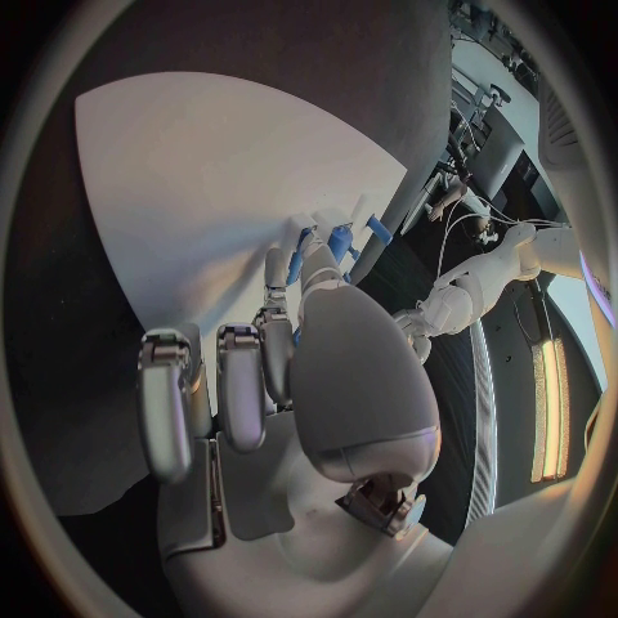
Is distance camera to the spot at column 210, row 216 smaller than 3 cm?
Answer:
no
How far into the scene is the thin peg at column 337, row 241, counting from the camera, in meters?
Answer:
about 0.145 m
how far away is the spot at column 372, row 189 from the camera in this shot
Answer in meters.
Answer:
about 0.195 m
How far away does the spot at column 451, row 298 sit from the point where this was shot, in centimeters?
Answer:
about 28.3 cm
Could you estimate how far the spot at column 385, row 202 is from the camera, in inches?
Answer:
about 10.7 in
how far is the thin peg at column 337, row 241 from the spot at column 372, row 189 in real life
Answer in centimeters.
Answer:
about 10.9 cm
